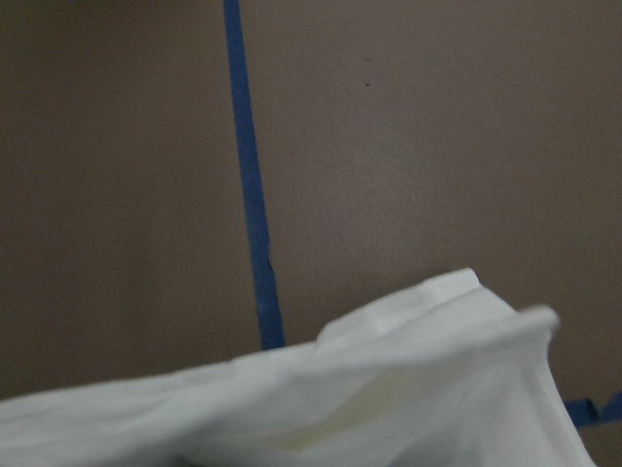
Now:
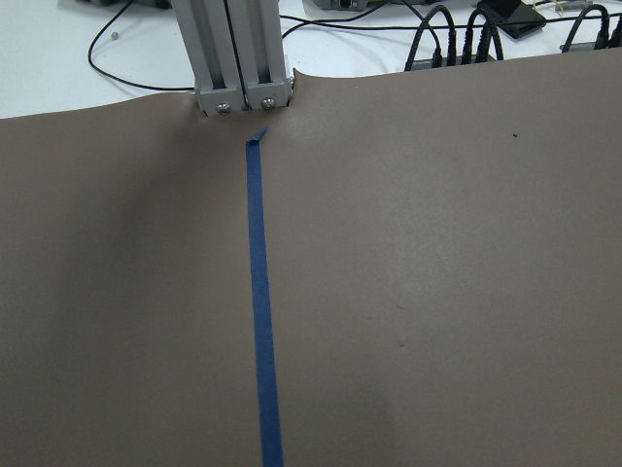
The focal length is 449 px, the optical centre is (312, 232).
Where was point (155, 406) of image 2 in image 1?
[135, 125]
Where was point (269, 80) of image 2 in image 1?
out of view
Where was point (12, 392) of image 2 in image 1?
out of view
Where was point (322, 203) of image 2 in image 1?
out of view
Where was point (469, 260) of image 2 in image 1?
[431, 31]
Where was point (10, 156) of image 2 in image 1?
out of view
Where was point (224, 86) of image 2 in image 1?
out of view
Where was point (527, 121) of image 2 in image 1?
out of view
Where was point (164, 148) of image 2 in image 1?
out of view
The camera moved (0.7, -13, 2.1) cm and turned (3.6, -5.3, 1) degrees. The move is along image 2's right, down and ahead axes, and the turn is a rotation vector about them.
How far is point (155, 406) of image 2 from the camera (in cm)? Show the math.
Match in image 1: (135, 125)
Lens distortion: small
Corrected for the turn = (135, 125) rotated by (-3.6, 5.3, -1) degrees = (182, 160)
Disparity in y = 160 - 406 = -246 px
Pixels from centre = 160 - 232 = -72 px
Depth = (focal length × move down - pixels from centre × move ahead) / disparity = (449 × (-13) - (-72) × 2.1) / (-246) = (-5837 - (-151.2)) / (-246) = -5685.8 / (-246) = 23.1 cm
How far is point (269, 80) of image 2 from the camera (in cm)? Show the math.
Match in image 1: out of view, so can't triangulate
Depth ≈ 32.1 cm
